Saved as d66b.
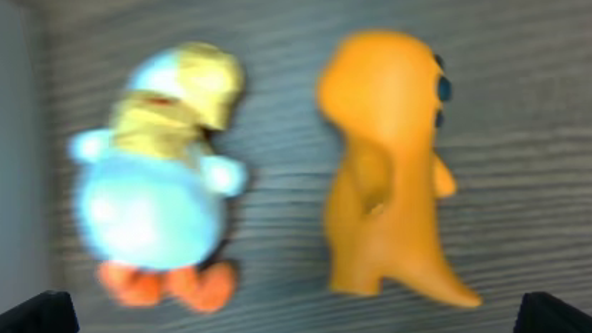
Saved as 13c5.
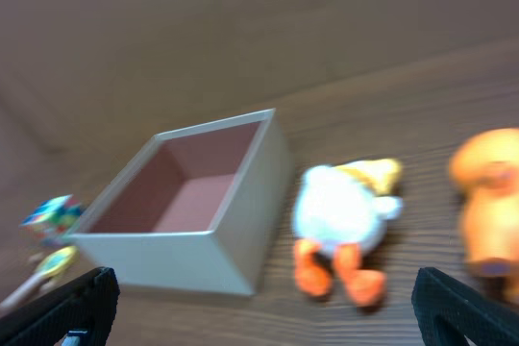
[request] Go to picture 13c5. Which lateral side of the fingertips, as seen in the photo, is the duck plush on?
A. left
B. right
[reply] B
